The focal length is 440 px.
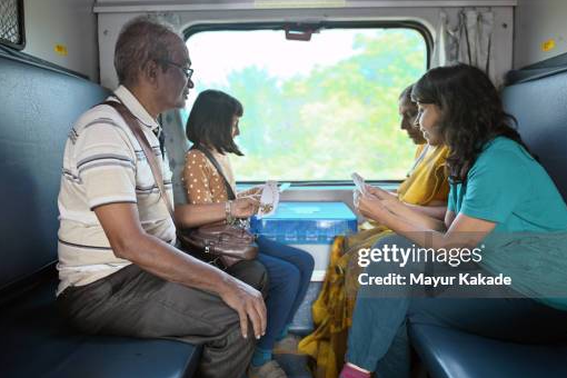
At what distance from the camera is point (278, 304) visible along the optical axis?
7.22ft

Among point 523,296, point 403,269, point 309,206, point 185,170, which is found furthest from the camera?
point 309,206

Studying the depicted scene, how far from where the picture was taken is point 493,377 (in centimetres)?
124

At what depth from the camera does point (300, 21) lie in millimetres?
2777

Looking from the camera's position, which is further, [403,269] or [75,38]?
[75,38]

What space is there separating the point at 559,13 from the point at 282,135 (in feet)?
5.60

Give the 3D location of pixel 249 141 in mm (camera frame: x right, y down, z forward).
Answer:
(-234, -327, 3018)

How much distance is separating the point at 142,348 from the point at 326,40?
2268mm

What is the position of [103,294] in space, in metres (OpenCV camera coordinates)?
(-0.58, 0.34, 1.42)

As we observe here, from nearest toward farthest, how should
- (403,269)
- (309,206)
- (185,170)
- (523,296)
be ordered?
(523,296), (403,269), (185,170), (309,206)

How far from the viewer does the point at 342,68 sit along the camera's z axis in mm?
2951

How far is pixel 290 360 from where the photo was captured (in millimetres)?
2404

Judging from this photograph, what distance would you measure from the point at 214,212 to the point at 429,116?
1.09 metres

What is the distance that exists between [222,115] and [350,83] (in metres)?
1.03

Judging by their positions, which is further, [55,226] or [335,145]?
[335,145]

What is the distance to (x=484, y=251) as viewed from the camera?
1.62m

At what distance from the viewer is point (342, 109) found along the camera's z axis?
2992 millimetres

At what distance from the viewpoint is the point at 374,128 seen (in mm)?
3021

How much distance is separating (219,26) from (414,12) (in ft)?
4.09

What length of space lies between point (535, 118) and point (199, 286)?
188 cm

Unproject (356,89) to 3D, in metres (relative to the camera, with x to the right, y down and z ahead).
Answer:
(0.50, -0.68, 2.97)

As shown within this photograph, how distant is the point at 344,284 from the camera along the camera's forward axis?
2.33m
